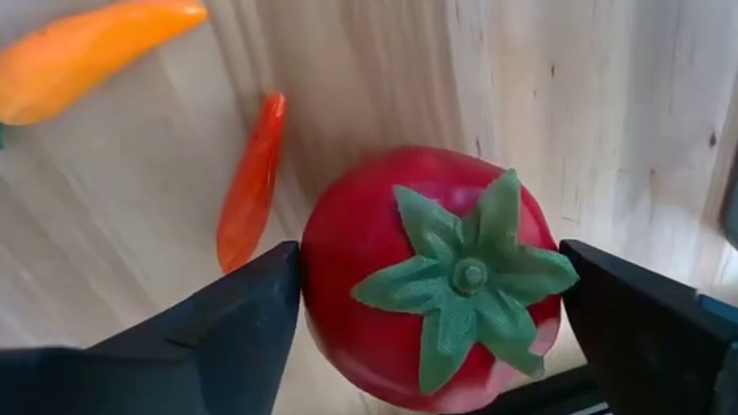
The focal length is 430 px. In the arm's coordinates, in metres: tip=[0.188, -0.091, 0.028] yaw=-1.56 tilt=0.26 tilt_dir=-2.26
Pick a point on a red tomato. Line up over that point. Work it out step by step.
Red tomato: pixel (427, 276)
Spot straight below the gripper: (437, 259)
Offset right in the image ≈ -0.009 m
Offset up in the image ≈ 0.013 m, ignoring height (the point only appears below the landing spot because of the viewpoint)
Image right, in the arm's axes = (cos(yaw), sin(yaw)) = (cos(-1.56), sin(-1.56)) = (0.011, -1.000)
Image up, in the arm's axes = (-sin(yaw), cos(yaw)) = (1.000, 0.011)
Move = offset right × image right + offset up × image up = -0.009 × (0.011, -1.000) + 0.013 × (1.000, 0.011) = (0.013, 0.009) m
Target = tip + move = (0.188, -0.091) + (0.013, 0.009) = (0.201, -0.082) m
Distance to move = √(0.013² + 0.009²) = 0.016 m
Already lined up (within 0.02 m)? 0.016 < 0.02, so yes
